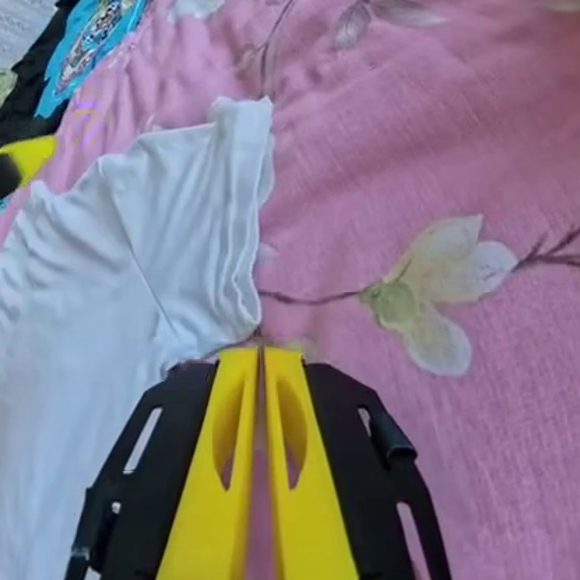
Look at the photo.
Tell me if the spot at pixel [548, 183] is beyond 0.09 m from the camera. Yes
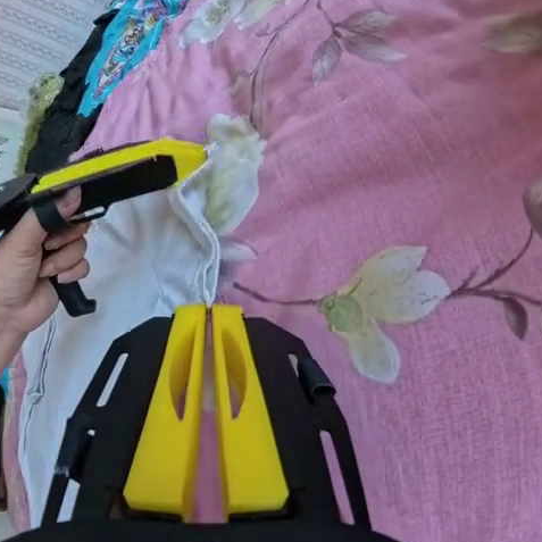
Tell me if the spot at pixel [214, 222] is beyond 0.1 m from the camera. Yes
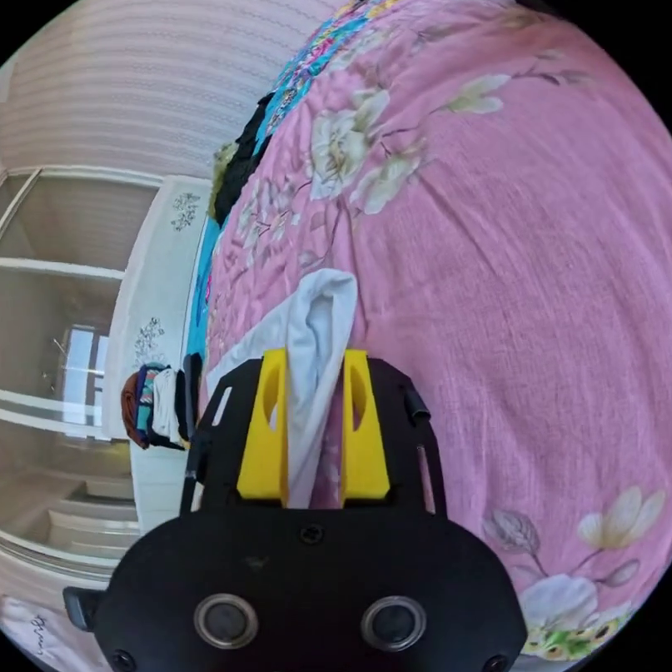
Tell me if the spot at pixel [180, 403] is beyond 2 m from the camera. No
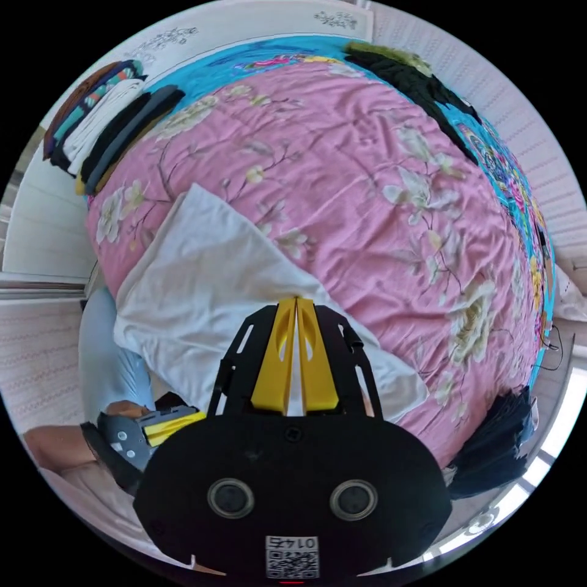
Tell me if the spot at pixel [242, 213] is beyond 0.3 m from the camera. No
